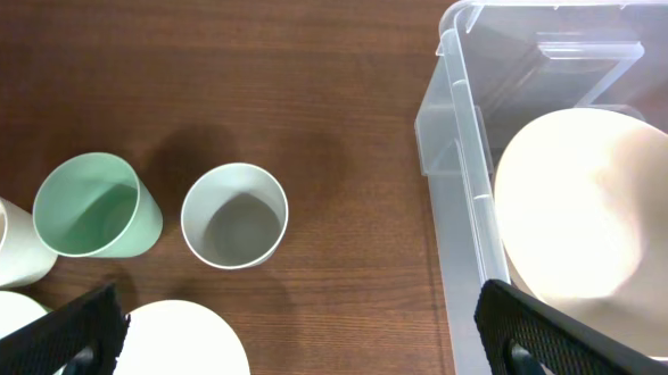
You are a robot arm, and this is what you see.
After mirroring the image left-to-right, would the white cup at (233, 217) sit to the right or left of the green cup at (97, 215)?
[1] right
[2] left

2

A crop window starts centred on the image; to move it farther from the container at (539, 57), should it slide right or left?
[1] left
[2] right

1

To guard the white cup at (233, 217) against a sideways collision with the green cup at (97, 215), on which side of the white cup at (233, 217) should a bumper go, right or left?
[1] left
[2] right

1

